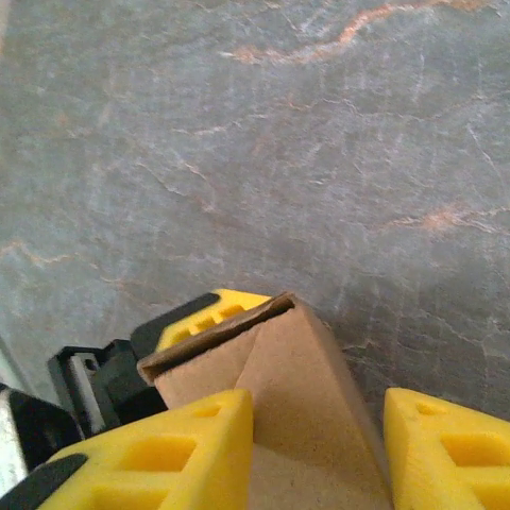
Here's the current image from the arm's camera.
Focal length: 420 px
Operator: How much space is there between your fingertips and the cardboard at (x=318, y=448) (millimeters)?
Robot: 9
